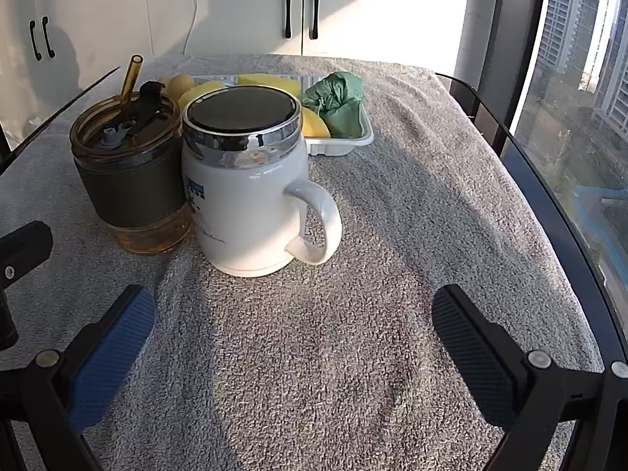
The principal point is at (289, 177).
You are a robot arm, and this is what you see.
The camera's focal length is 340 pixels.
What are the coordinates, in centimetres, of the white mug in a camera-centered frame with axes x right, y down, z forward?
[-2.6, -1.1, 19.4]

